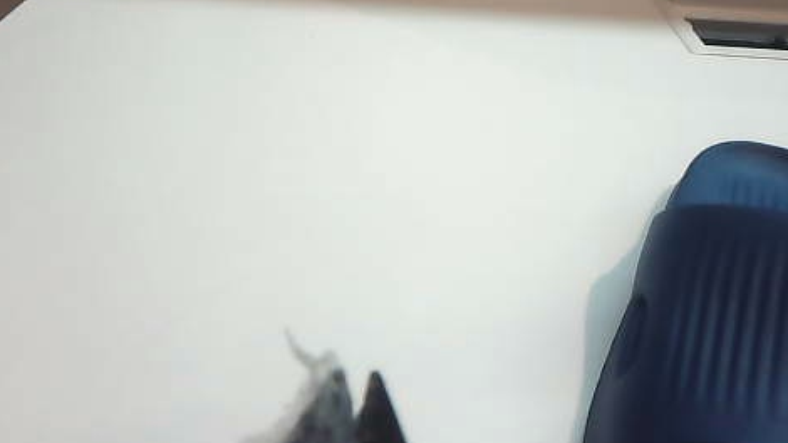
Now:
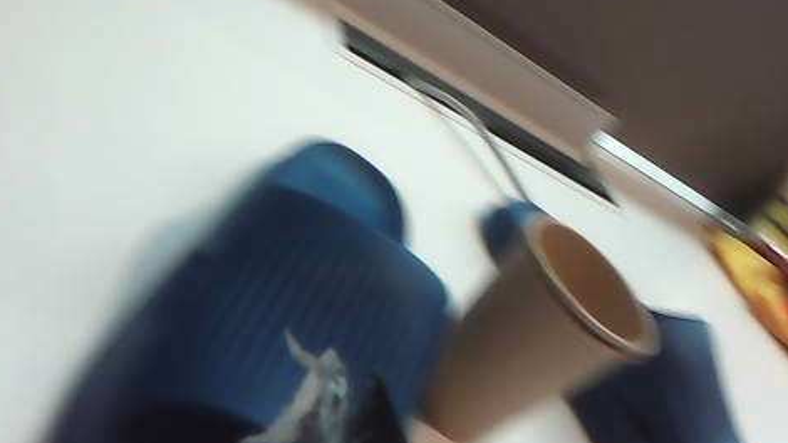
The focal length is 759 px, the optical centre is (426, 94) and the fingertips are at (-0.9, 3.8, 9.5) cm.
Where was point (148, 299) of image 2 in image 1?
[607, 352]
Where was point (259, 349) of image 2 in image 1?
[730, 375]
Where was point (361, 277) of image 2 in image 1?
out of view
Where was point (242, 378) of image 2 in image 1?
[727, 409]
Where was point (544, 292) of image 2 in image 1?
out of view
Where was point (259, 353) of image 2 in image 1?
[731, 378]
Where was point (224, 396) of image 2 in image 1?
[715, 430]
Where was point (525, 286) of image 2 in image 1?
out of view
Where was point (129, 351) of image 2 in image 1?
[609, 406]
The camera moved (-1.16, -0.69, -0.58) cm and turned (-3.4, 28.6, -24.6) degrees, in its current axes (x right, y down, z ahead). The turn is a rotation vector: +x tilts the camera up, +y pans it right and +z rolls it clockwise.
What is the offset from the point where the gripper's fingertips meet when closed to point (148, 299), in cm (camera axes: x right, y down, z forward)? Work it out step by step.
In image 1: (607, 352)
Lens distortion: small
With the camera's turn undone = (607, 352) rotated by (3.4, -28.6, 24.6) degrees = (112, 283)
Parallax in x = 112 - 148 = -36 px
Pixels from centre = 112 - 426 = -314 px
Depth = (focal length * move right - pixels from centre * move ahead) / parallax = (759 * (-1.16) - (-314) * (-0.58)) / (-36) = (-880.44 - 182.12) / (-36) = -1062.56 / (-36) = 29.5 cm
Right of the camera = (x - centre x) * depth / focal length = (148 - 426) * 29.5 / 759 = -10.8 cm
Down from the camera = (y - centre y) * depth / focal length = (299 - 94) * 29.5 / 759 = 8.0 cm
Offset = (right, down, depth) - fingertips = (-10.8, 8.0, 29.5) - (-0.9, 3.8, 9.5) = (-9.9, 4.2, 20.0) cm
Between the fingers? no
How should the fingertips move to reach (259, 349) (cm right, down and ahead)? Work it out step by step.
In image 1: (730, 375)
Lens distortion: small
With the camera's turn undone = (730, 375) rotated by (3.4, -28.6, 24.6) degrees = (218, 334)
Parallax in x = 218 - 259 = -41 px
Pixels from centre = 218 - 426 = -208 px
Depth = (focal length * move right - pixels from centre * move ahead) / parallax = (759 * (-1.16) - (-208) * (-0.58)) / (-41) = (-880.44 - 120.64) / (-41) = -1001.08 / (-41) = 24.4 cm
Right of the camera = (x - centre x) * depth / focal length = (259 - 426) * 24.4 / 759 = -5.4 cm
Down from the camera = (y - centre y) * depth / focal length = (349 - 94) * 24.4 / 759 = 8.2 cm
Offset = (right, down, depth) - fingertips = (-5.4, 8.2, 24.4) - (-0.9, 3.8, 9.5) = (-4.5, 4.4, 14.9) cm
Between the fingers? no
